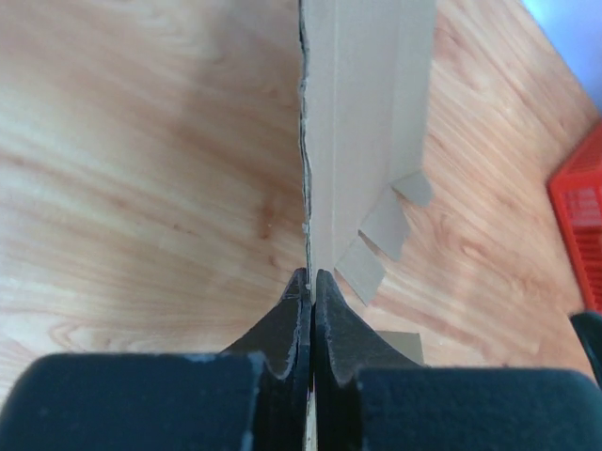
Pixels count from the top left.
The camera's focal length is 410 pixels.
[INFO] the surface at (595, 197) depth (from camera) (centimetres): 48.9
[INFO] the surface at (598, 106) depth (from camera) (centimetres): 63.9
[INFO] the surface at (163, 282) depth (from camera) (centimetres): 26.9
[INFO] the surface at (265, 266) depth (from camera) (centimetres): 31.0
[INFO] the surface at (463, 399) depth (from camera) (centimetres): 3.0
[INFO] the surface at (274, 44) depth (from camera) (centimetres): 32.0
